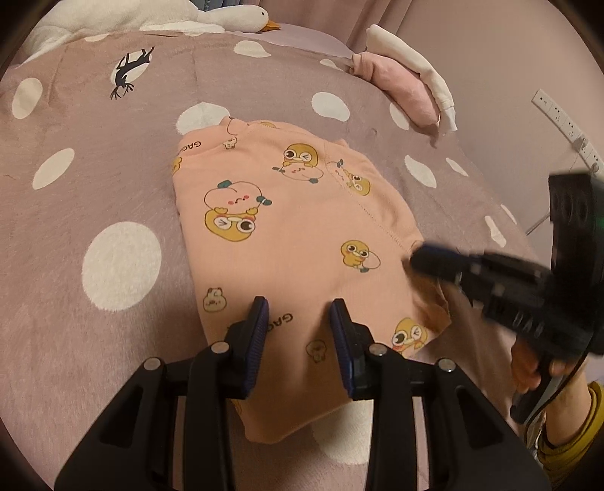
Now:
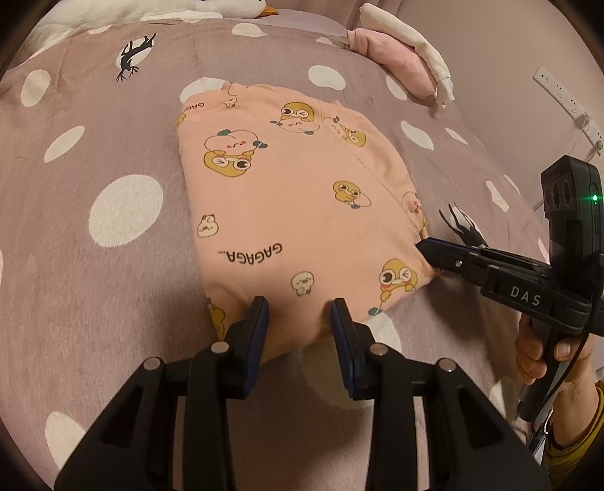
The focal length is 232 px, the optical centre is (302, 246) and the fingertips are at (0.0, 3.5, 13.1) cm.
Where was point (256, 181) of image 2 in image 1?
[262, 246]
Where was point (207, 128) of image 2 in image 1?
[206, 178]
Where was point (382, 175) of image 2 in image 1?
[389, 225]
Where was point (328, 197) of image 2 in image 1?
[337, 262]
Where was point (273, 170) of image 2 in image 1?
[278, 230]
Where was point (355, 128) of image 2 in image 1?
[359, 174]
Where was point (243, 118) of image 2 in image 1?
[244, 163]
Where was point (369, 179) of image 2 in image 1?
[376, 232]
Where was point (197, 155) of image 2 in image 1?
[197, 214]
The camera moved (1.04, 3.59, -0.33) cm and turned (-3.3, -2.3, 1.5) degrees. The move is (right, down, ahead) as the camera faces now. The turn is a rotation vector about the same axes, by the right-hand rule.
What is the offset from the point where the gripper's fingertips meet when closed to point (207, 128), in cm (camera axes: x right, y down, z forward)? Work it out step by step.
Match in image 1: (206, 178)
Lens distortion: too large to triangulate
Depth by eye: about 16.0 cm
Right of the camera: about -7.8 cm
Down from the camera: about -9.6 cm
Offset = (right, down, depth) - fingertips = (-7.8, -9.6, 16.0) - (0.0, 3.5, 13.1) = (-7.8, -13.1, 2.9) cm
Is that point where the fingertips would close? no
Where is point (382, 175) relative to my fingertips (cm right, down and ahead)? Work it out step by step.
Match in image 1: (389, 225)
Lens distortion: too large to triangulate
Depth by eye: about 17.9 cm
Right of the camera: about 6.6 cm
Down from the camera: about -6.0 cm
Offset = (right, down, depth) - fingertips = (6.6, -6.0, 17.9) - (0.0, 3.5, 13.1) = (6.6, -9.5, 4.8) cm
Is that point where the fingertips would close? no
